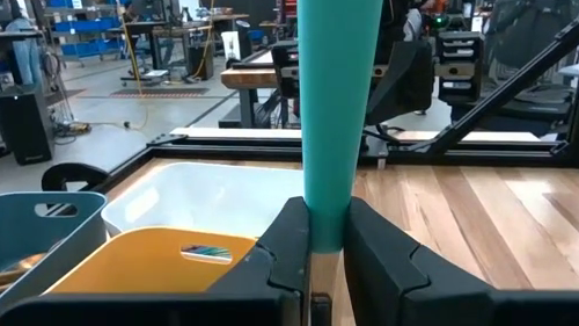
| distant one of point x=58, y=229, point x=1, y=14 | point x=1, y=14 |
| nearer item, point x=518, y=30 vs point x=571, y=266 | point x=571, y=266 |
| distance between point x=325, y=236 and point x=1, y=14 | 4.59 m |
| point x=1, y=187 distance to camera | 2.61 m |
| more remote of point x=114, y=160 and point x=325, y=236 | point x=114, y=160 |
| point-to-point distance point x=58, y=229–point x=114, y=160 | 2.79 m |
